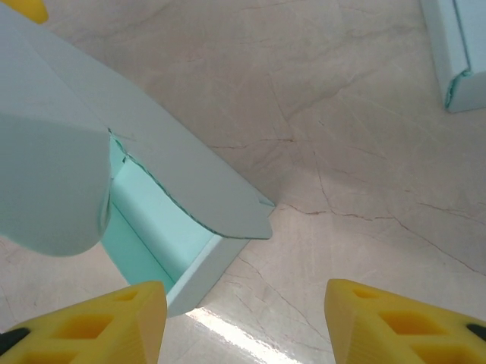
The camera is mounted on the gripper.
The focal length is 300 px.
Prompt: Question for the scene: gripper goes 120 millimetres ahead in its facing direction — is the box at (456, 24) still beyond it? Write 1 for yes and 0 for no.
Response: 0

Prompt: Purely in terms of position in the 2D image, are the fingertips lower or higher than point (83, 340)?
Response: higher

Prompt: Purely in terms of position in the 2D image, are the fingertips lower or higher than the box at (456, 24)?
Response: lower

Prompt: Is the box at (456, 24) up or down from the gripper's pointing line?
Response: up

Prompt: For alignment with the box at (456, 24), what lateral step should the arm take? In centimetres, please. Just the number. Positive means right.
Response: 10.0

